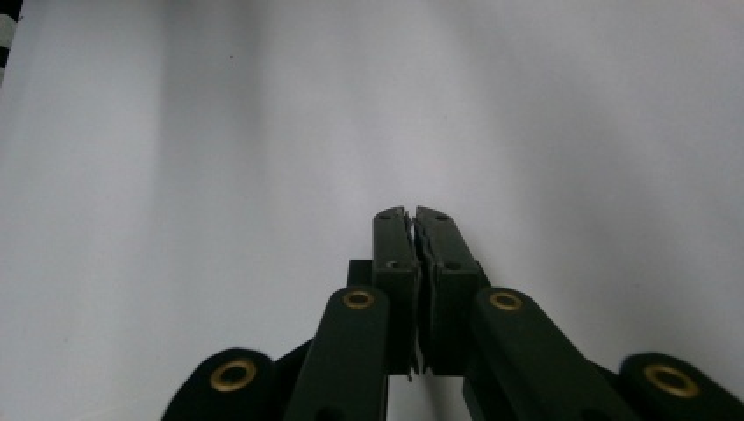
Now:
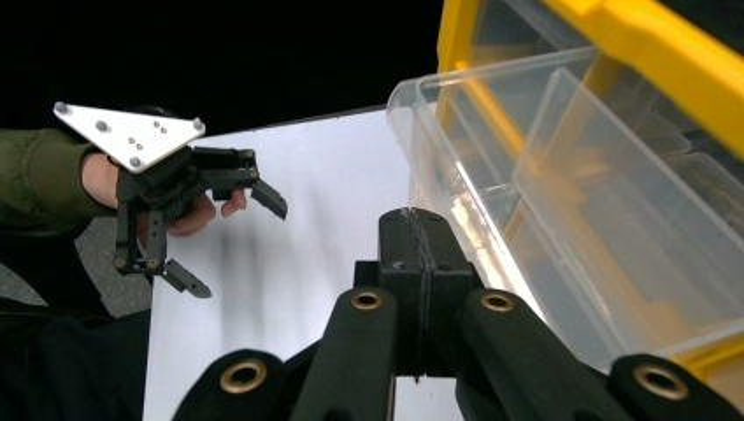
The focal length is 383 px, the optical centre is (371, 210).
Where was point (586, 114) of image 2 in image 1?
out of view
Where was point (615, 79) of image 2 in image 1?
out of view
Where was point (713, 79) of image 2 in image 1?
out of view
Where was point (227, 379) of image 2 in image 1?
on the gripper
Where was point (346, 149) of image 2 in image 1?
out of view
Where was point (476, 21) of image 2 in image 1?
out of view
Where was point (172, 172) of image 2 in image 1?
out of view
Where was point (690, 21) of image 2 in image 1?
out of view
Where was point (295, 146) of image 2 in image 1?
out of view
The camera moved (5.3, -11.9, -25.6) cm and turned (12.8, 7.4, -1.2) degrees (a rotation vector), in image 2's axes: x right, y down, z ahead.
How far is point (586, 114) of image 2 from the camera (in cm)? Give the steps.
Match in image 1: out of view, so can't triangulate
Estimated depth ≈ 15.3 cm
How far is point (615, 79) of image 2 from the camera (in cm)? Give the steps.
Match in image 1: out of view, so can't triangulate
Estimated depth ≈ 17.8 cm
